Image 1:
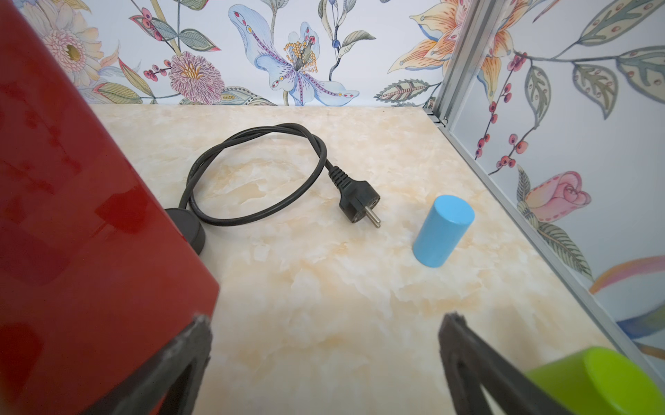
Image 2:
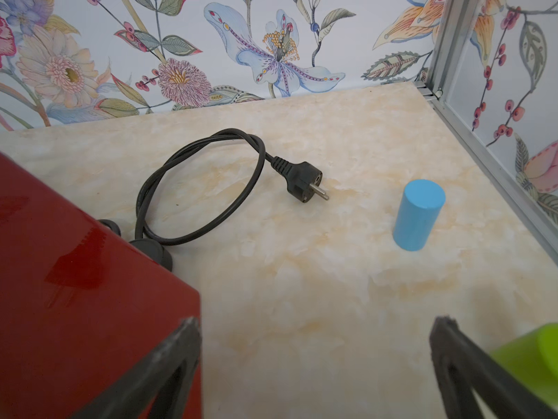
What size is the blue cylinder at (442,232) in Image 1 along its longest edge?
It's about 6cm long.
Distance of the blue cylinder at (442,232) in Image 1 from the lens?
It's 18cm away.
